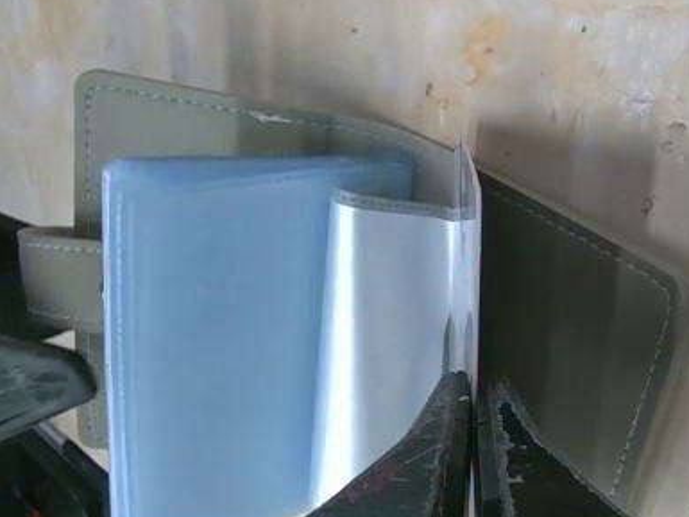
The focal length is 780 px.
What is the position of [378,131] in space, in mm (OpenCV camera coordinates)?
(9, -29, 183)

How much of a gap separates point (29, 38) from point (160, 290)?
0.786ft

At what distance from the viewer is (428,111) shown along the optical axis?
0.581 feet

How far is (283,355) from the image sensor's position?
0.545 ft

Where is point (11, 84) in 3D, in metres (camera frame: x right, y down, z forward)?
(-0.146, -0.077, 0.383)

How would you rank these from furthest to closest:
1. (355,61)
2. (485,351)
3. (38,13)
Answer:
(38,13) > (355,61) > (485,351)

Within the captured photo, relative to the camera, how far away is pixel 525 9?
15.1cm

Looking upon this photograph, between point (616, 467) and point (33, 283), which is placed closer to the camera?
point (616, 467)

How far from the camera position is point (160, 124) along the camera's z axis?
0.622 feet

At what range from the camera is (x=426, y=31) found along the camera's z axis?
173 mm

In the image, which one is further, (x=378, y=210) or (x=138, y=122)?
(x=138, y=122)

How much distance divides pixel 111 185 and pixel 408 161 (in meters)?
0.062

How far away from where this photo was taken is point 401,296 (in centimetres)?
15.3

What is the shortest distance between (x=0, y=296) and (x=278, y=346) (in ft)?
0.364

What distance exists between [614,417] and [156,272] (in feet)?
0.307

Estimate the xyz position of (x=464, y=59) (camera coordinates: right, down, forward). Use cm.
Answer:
(2.6, -4.3, 16.6)

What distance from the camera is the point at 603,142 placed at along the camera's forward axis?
141mm

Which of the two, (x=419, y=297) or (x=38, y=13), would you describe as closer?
(x=419, y=297)

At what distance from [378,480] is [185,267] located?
0.076 m

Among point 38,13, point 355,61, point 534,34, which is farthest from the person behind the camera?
point 38,13

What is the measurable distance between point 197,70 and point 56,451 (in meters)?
0.277

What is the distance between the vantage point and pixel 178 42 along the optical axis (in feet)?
0.851

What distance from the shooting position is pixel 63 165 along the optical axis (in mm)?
355
